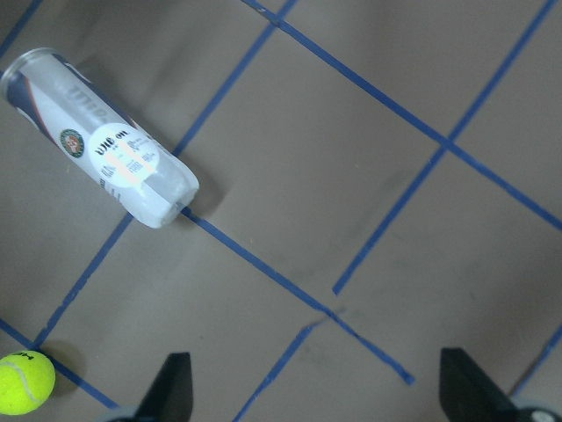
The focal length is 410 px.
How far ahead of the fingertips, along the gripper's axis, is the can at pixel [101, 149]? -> 244 mm
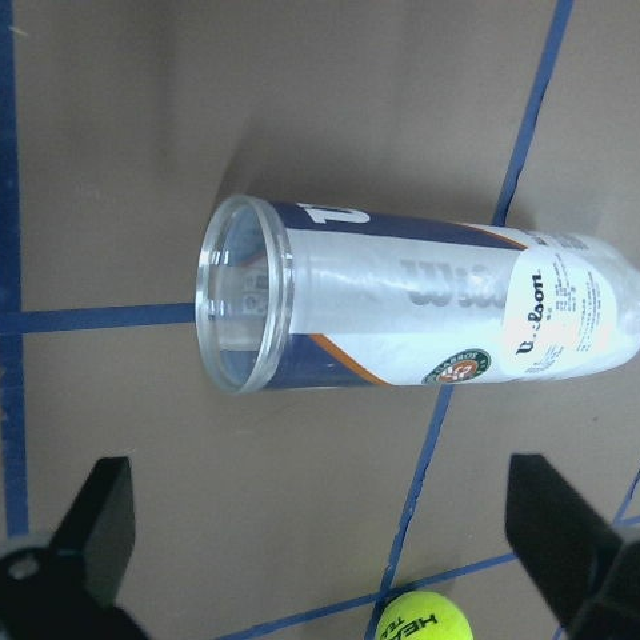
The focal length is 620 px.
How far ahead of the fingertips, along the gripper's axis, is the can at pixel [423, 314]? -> 85 mm
